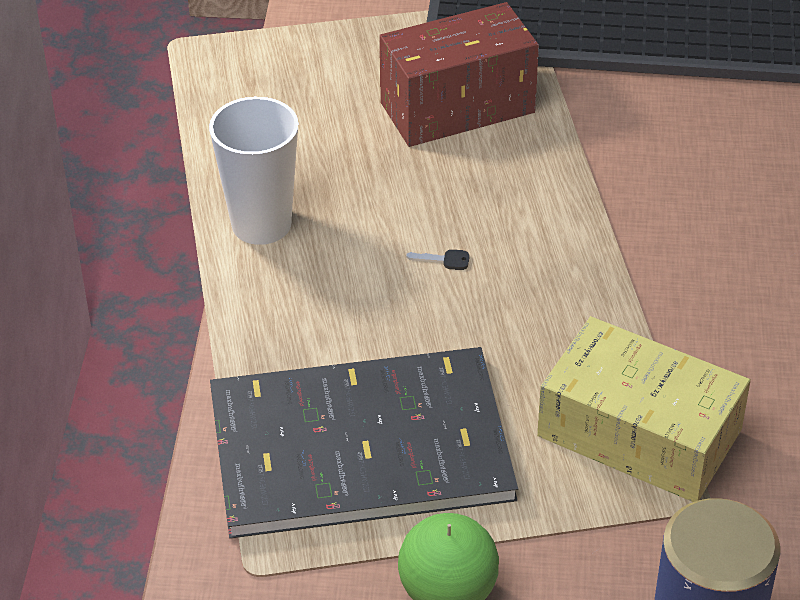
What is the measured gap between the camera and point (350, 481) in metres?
1.397

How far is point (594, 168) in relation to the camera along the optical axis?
165.9 centimetres

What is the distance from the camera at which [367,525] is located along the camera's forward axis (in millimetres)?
1387

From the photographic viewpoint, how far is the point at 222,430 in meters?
1.432

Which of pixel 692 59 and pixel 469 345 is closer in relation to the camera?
pixel 469 345

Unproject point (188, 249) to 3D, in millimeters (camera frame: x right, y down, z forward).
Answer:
(-297, -71, 2737)

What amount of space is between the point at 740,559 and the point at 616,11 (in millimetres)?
698

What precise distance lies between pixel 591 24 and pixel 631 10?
0.042 metres

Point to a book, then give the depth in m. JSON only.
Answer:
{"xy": [360, 442], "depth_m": 1.423}

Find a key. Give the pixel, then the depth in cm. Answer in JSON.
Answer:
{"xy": [448, 259], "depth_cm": 157.3}

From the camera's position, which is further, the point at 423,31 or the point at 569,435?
the point at 423,31

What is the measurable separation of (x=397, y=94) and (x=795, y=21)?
0.384 m

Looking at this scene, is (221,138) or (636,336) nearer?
(636,336)

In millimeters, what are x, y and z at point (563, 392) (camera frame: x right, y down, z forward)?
(117, 66, 1399)

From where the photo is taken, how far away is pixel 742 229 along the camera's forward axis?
1605 mm

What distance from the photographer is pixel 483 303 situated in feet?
5.061

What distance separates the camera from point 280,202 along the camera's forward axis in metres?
1.562

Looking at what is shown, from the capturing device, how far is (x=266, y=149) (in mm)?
1586

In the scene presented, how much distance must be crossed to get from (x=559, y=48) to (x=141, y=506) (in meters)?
0.942
